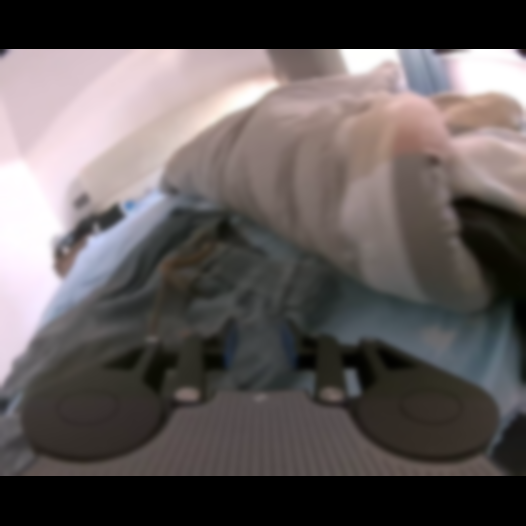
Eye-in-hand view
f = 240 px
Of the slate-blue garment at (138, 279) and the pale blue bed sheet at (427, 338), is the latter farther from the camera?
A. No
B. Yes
A. No

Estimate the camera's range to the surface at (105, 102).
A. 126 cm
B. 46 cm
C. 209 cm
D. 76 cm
A. 126 cm

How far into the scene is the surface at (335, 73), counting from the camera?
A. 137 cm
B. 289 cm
A. 137 cm

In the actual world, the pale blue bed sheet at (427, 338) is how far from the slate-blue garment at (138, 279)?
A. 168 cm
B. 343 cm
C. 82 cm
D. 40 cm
D. 40 cm

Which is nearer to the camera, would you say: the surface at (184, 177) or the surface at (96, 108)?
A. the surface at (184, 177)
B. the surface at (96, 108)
A. the surface at (184, 177)

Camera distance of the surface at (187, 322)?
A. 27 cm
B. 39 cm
A. 27 cm

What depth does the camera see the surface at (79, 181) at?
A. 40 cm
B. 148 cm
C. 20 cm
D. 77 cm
B. 148 cm

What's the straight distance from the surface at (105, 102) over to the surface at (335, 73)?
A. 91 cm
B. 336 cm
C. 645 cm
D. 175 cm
D. 175 cm

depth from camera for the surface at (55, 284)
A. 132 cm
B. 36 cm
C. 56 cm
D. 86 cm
A. 132 cm

